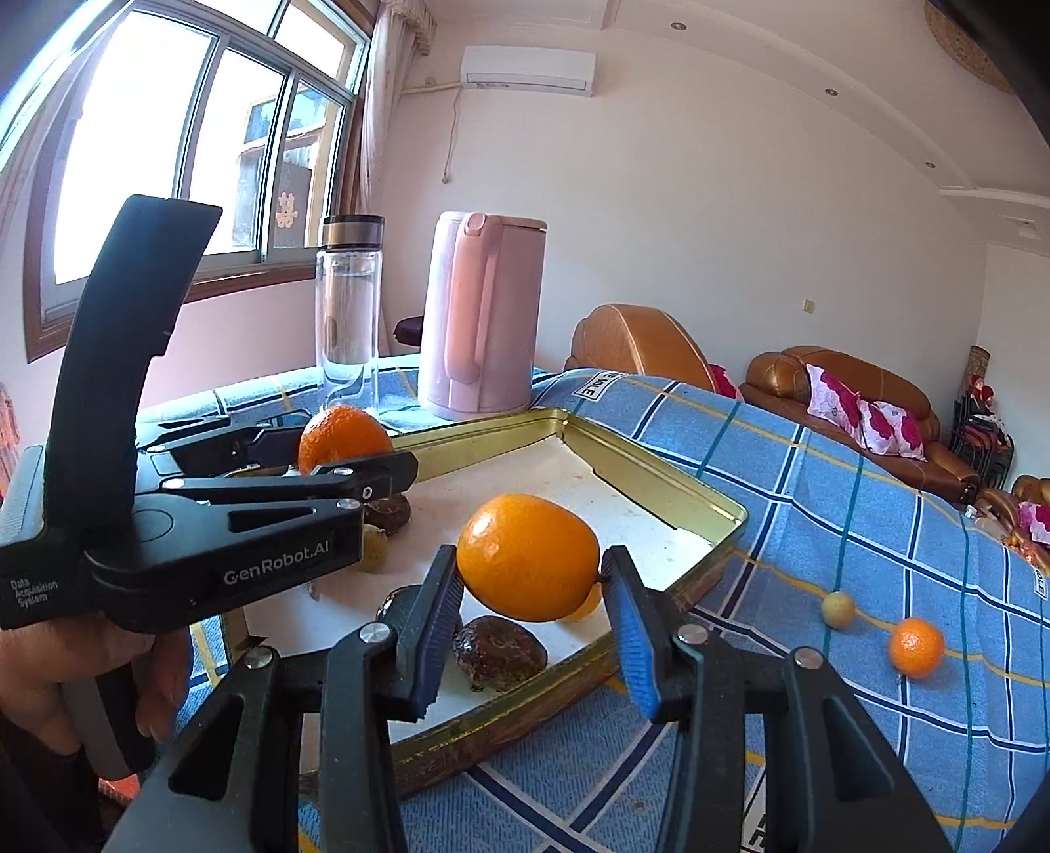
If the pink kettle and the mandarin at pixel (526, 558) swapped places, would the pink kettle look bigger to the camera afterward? yes
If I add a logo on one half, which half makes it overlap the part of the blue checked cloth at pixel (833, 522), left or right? right
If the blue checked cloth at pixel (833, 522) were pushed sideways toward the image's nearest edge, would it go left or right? right
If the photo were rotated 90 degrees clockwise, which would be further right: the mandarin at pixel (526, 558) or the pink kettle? the pink kettle
